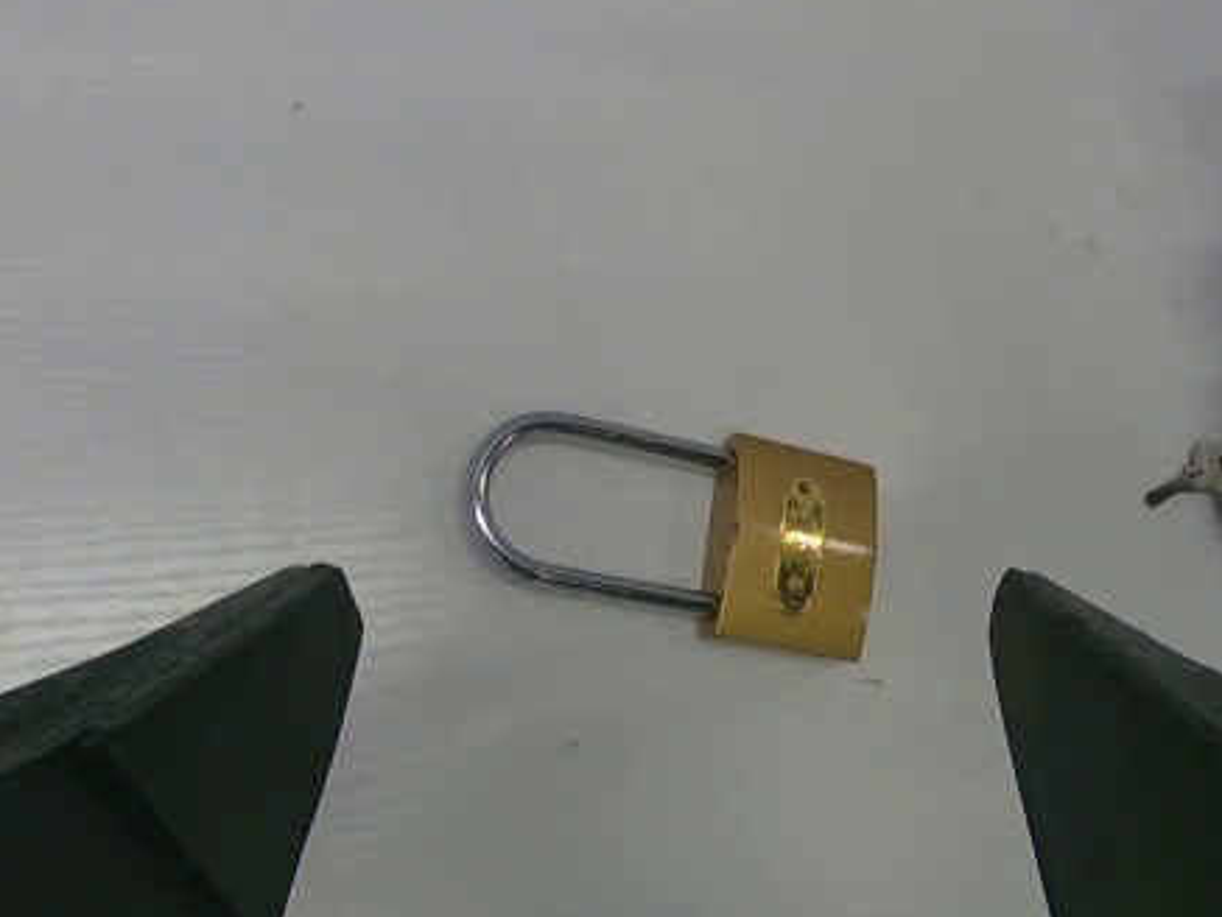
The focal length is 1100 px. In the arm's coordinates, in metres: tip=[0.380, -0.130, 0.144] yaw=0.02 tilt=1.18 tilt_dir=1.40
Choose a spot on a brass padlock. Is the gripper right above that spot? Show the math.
Brass padlock: pixel (792, 524)
Where the gripper would land: (461, 650)
Error right in the image ≈ 0.084 m
Error up in the image ≈ 0.036 m
Image right, in the arm's axes = (cos(yaw), sin(yaw)) = (cos(0.02), sin(0.02)) = (1.000, 0.020)
Image up, in the arm's axes = (-sin(yaw), cos(yaw)) = (-0.020, 1.000)
Move = error right × image right + error up × image up = 0.084 × (1.000, 0.020) + 0.036 × (-0.020, 1.000) = (0.083, 0.038) m
Goal = tip + move = (0.380, -0.130) + (0.083, 0.038) = (0.463, -0.092) m
Length of the move = √(0.083² + 0.038²) = 0.091 m
Lined up (within 0.02 m)? 0.091 ≥ 0.02, so no
